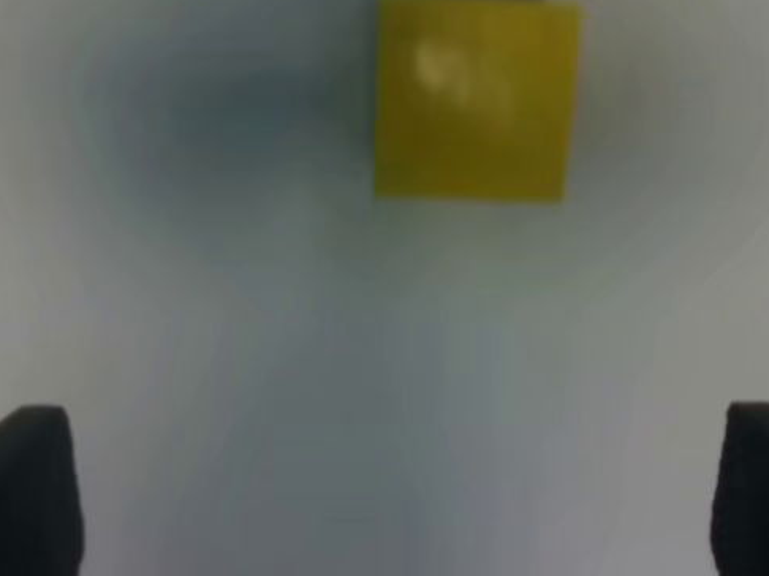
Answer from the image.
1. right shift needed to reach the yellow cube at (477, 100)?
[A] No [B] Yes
B
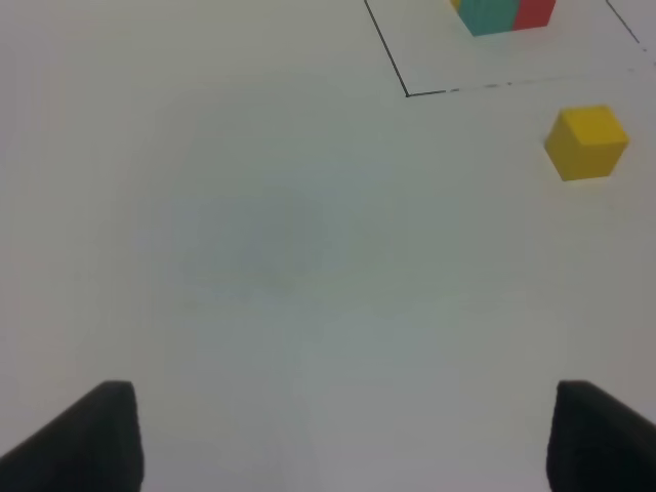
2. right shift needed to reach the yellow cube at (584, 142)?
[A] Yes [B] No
A
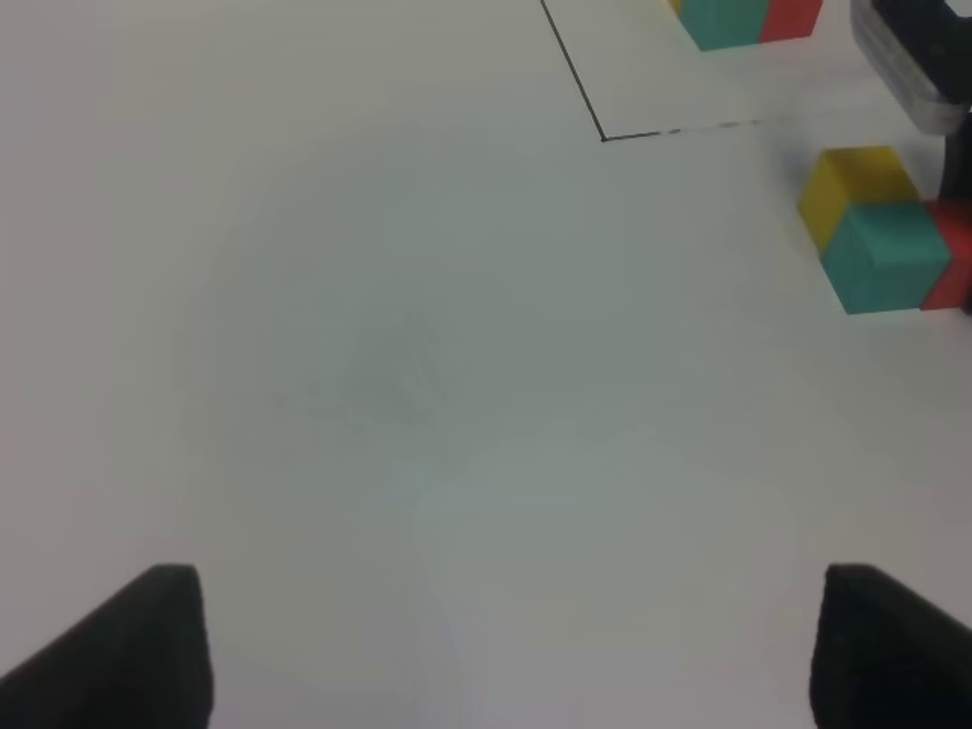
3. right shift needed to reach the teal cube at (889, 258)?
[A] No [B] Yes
B
